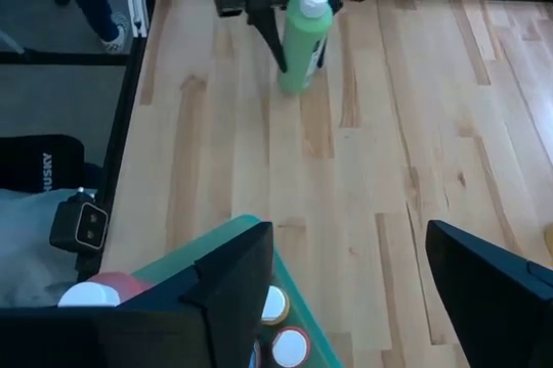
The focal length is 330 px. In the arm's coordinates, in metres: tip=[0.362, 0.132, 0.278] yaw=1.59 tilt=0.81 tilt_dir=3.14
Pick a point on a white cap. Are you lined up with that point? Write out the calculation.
White cap: at (92, 294)
Spot straight below the gripper: (330, 311)
Offset right in the picture ≈ -0.154 m
Offset up in the picture ≈ -0.005 m, after correcting for the viewing angle (in raw pixels, the point is above the landing spot)
Picture right, in the arm's axes = (cos(yaw), sin(yaw)) = (cos(1.59), sin(1.59)) = (-0.019, 1.000)
Picture up, in the arm's axes = (-sin(yaw), cos(yaw)) = (-1.000, -0.019)
Move = offset right · picture right + offset up · picture up = -0.154 · (-0.019, 1.000) + (-0.005) · (-1.000, -0.019) = (0.008, -0.154) m
New position = tip + move = (0.362, 0.132) + (0.008, -0.154) = (0.370, -0.022) m
Distance to move = √(0.008² + (-0.154)²) = 0.154 m
Lined up (within 0.02 m)? 0.154 ≥ 0.02, so no
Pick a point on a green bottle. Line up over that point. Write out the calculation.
Green bottle: at (308, 24)
Spot straight below the gripper: (330, 311)
Offset right in the picture ≈ -0.026 m
Offset up in the picture ≈ 0.263 m
Picture right, in the arm's axes = (cos(yaw), sin(yaw)) = (cos(1.59), sin(1.59)) = (-0.019, 1.000)
Picture up, in the arm's axes = (-sin(yaw), cos(yaw)) = (-1.000, -0.019)
Move = offset right · picture right + offset up · picture up = -0.026 · (-0.019, 1.000) + 0.263 · (-1.000, -0.019) = (-0.263, -0.031) m
New position = tip + move = (0.362, 0.132) + (-0.263, -0.031) = (0.099, 0.101) m
Distance to move = √((-0.263)² + (-0.031)²) = 0.265 m
Lined up before moving (within 0.02 m)? 0.265 ≥ 0.02, so no
